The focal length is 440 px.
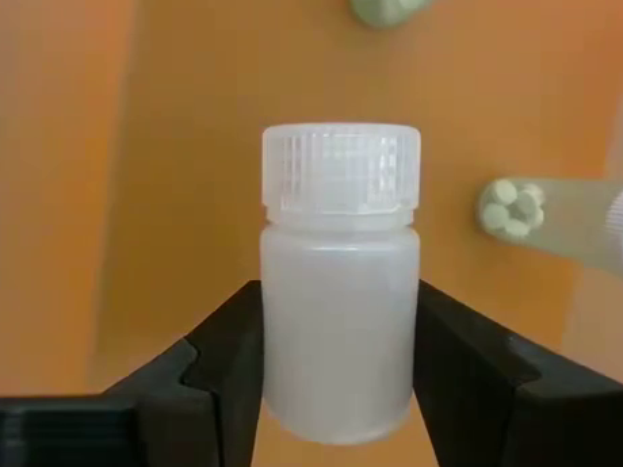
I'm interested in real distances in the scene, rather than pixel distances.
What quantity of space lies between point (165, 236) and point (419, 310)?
0.088 metres

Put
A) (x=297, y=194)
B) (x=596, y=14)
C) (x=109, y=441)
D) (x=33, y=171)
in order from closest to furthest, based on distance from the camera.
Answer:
(x=109, y=441) < (x=297, y=194) < (x=33, y=171) < (x=596, y=14)

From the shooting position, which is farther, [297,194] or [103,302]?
[103,302]

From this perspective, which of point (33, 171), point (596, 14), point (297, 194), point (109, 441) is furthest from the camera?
point (596, 14)

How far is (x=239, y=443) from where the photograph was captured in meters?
0.076

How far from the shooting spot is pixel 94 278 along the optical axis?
14.1cm

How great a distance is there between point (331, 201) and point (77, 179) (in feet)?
0.310

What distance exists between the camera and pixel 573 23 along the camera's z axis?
6.08 inches

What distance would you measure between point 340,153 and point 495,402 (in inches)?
1.88

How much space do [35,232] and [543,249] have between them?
0.160 m

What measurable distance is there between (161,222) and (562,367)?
0.117 metres

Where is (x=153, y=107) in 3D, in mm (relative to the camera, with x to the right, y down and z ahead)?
(-50, -40, 137)

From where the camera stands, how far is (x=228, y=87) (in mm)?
139

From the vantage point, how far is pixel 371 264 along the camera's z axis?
3.29 inches

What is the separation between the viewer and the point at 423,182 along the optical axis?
0.506ft

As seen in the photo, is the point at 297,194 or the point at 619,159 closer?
the point at 297,194

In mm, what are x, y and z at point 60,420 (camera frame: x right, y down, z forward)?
(-20, 15, 34)

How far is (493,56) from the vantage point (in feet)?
0.498

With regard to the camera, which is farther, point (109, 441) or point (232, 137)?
point (232, 137)

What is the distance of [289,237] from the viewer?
0.087 metres

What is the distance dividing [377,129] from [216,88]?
75 millimetres

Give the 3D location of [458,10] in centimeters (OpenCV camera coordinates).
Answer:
(4.9, -7.5, 14.8)

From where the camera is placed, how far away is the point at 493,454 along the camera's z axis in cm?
6.5
